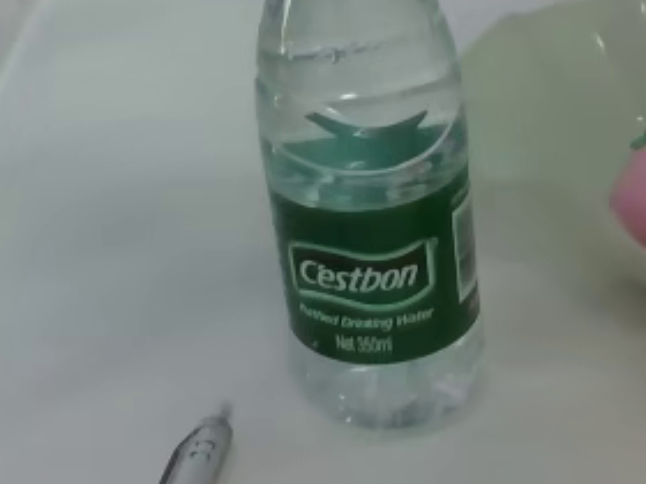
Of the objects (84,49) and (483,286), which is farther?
(84,49)

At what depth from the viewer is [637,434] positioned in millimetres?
425

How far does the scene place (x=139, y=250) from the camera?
0.549 m

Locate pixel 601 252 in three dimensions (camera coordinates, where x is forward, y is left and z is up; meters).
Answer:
(0.462, -0.089, -0.003)

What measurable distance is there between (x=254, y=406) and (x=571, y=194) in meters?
0.121

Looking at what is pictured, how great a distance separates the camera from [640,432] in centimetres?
42.6

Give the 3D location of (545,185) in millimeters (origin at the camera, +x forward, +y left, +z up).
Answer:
(454, -71, 18)

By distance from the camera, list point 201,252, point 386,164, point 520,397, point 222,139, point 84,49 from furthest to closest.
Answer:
point 84,49, point 222,139, point 201,252, point 520,397, point 386,164

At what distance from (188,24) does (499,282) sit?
30.9 centimetres

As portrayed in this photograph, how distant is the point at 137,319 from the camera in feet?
1.662

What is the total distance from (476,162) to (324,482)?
12.5 cm

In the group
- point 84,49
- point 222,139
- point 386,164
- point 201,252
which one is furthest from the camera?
point 84,49

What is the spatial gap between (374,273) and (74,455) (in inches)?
4.69

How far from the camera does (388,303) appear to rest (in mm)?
405

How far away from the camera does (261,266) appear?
1.733 feet

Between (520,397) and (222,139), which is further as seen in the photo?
(222,139)

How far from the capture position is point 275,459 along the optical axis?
0.432 m

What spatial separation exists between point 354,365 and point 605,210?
9.0cm

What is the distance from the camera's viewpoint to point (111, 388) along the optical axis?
47.3cm

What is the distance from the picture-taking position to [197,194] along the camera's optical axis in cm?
58.2

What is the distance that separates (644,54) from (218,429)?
0.801 ft

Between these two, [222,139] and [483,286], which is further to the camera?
[222,139]

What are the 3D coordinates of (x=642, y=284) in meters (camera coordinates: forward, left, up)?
(0.489, -0.108, -0.014)
